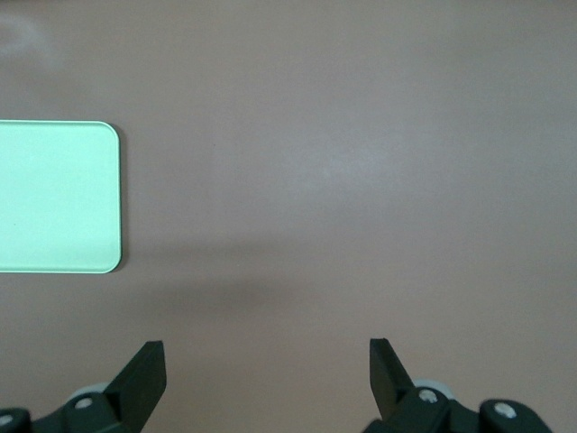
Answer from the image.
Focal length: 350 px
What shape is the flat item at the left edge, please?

Rectangular with rounded corners.

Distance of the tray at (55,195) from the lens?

24.0 inches

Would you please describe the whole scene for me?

A mint-green, tray-like item lies at the left edge of a plain greyish-brown surface, partly cut off by the frame. Two dark gripper fingers reach in from the bottom of the view. The rest of the surface is empty, with some soft shadows and a faint sheen of light.

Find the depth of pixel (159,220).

24.2 inches

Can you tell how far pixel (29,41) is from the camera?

23.5 inches

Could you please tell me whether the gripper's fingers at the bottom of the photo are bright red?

No, they're black.

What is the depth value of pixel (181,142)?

24.0 inches

